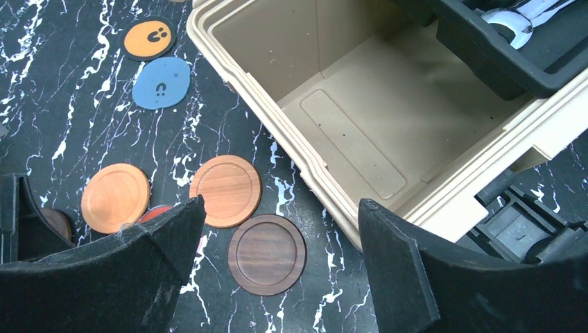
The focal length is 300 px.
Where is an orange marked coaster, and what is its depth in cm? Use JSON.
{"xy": [225, 180], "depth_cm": 36.8}
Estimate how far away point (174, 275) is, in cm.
11.3
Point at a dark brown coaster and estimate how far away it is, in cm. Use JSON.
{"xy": [268, 246], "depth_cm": 34.0}
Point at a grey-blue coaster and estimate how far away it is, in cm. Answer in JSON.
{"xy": [162, 84], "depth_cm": 42.6}
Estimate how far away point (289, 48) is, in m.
0.32
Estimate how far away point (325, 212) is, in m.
0.35
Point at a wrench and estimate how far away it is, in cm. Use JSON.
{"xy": [521, 17], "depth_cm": 24.7}
